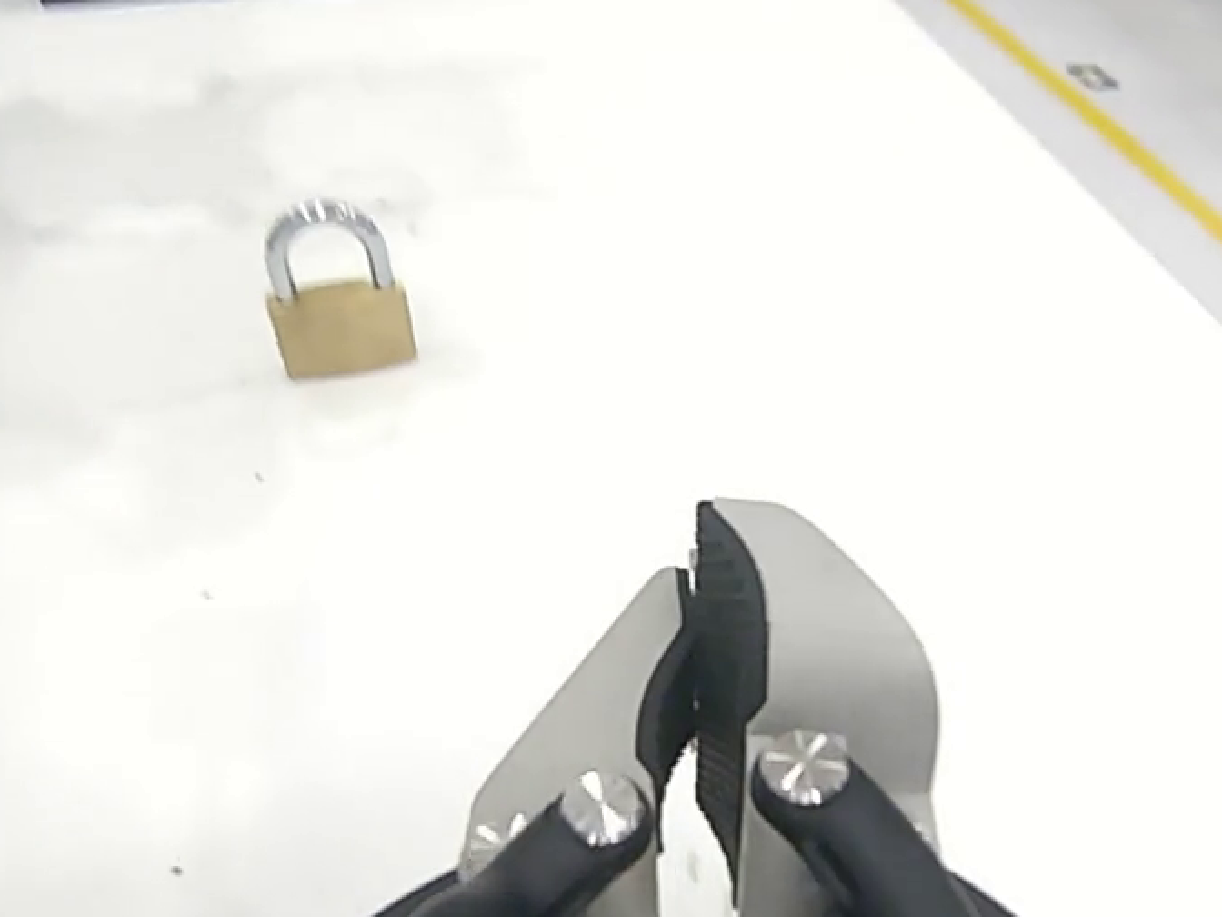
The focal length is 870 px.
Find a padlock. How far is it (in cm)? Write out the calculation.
Position in the image: (326, 326)
Edges: (268, 301), (391, 274)
Size in the image = √((391 - 268)² + (301 - 274)²) = 126 px
Actual size ≈ 4.1 cm
Depth = focal length × actual size / size in the image = 870 × 4.1 / 126 = 28.3 cm
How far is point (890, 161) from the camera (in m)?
0.442
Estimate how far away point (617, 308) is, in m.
0.346
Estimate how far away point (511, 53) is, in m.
0.459
